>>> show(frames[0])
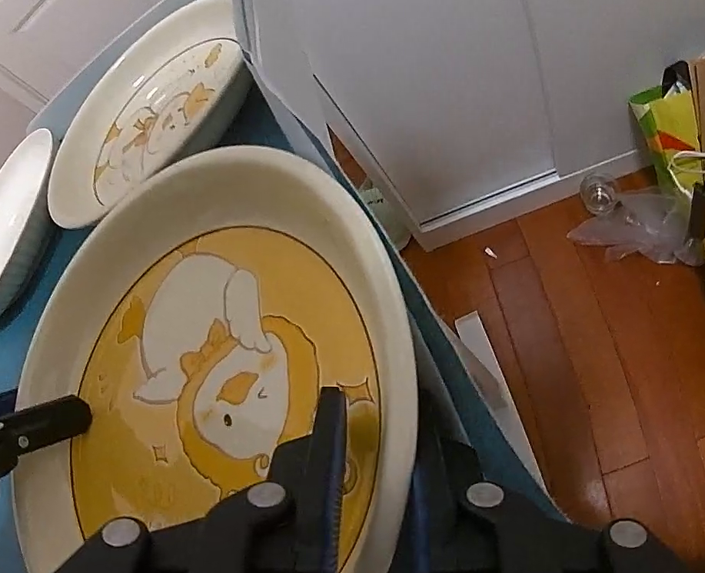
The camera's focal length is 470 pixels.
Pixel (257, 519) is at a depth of 6.9 cm.
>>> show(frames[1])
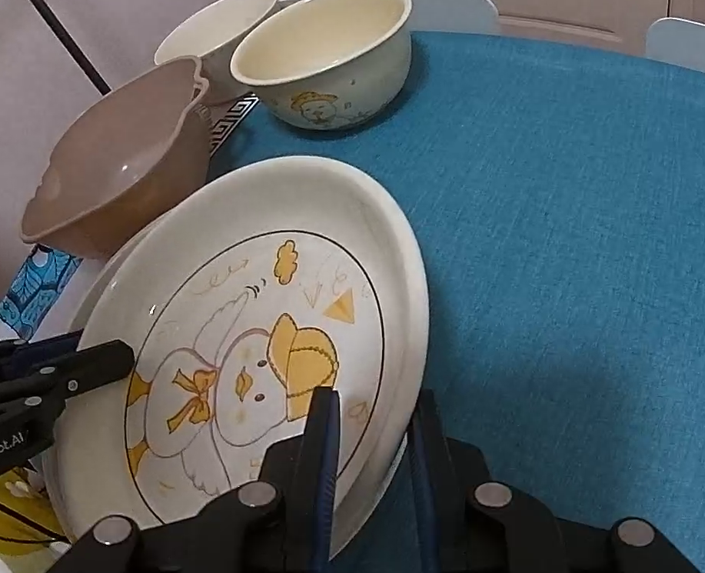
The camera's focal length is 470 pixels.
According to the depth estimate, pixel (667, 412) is 14.5 cm from the camera.
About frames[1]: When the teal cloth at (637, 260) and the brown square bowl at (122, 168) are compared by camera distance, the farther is the brown square bowl.
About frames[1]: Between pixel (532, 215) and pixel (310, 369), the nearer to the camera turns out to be pixel (310, 369).
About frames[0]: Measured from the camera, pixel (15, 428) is 14.8 cm away.
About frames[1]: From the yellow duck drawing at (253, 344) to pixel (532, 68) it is 22.3 cm.
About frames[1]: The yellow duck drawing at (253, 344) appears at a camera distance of 17.9 cm.
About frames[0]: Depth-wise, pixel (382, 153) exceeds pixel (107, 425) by 58.9 cm.
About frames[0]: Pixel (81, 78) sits 31.6 cm from the camera.
